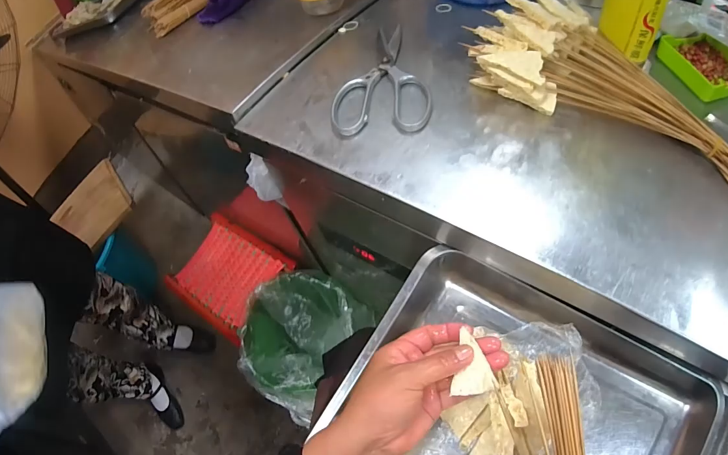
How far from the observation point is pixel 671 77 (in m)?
0.423

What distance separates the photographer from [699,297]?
0.269 m

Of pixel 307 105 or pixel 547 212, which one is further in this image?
pixel 307 105

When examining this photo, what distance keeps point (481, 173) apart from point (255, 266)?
69.3cm

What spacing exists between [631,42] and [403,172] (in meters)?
0.365

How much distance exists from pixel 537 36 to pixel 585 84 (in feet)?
0.287

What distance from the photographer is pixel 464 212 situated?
0.360m

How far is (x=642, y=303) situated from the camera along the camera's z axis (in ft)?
0.929

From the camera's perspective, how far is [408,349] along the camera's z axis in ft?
1.023

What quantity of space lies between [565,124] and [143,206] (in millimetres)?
1566

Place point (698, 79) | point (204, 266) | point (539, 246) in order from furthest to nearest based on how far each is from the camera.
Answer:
point (204, 266)
point (698, 79)
point (539, 246)

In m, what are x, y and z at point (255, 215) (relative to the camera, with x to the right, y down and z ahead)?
(-0.267, -0.029, 0.963)

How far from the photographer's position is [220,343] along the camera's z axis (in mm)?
1164

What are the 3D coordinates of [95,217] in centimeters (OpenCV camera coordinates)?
(-81.5, -3.8, 101.1)

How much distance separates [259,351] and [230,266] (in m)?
0.236

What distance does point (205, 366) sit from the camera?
1156 millimetres

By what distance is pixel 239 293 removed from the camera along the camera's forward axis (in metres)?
0.915

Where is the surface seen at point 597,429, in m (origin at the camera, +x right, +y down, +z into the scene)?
(0.244, 0.216, 0.334)

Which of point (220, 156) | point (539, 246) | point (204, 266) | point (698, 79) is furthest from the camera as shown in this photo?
point (220, 156)

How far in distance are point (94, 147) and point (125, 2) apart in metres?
0.981

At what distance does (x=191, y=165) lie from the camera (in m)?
1.190

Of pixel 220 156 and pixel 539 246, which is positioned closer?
pixel 539 246

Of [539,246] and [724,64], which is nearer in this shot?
[539,246]
